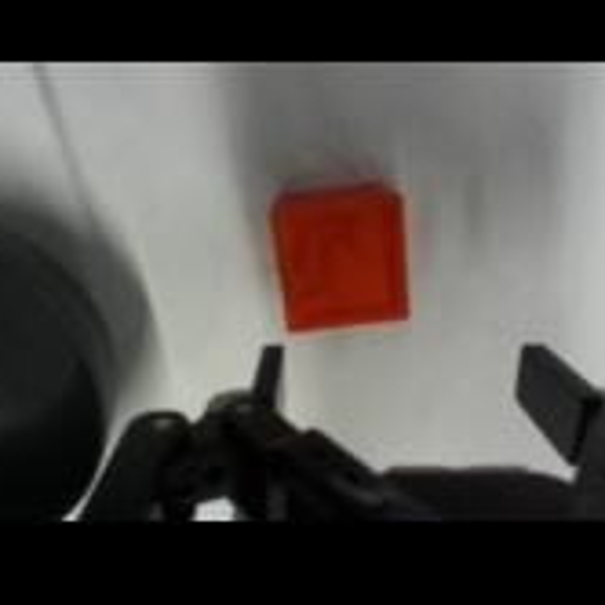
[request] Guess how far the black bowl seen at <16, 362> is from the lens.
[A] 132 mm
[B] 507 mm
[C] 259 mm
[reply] [C] 259 mm
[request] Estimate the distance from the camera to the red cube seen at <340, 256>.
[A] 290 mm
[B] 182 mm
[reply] [B] 182 mm
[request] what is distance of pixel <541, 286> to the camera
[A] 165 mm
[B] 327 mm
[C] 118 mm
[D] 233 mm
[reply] [D] 233 mm
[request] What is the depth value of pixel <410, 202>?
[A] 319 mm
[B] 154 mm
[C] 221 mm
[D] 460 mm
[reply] [C] 221 mm
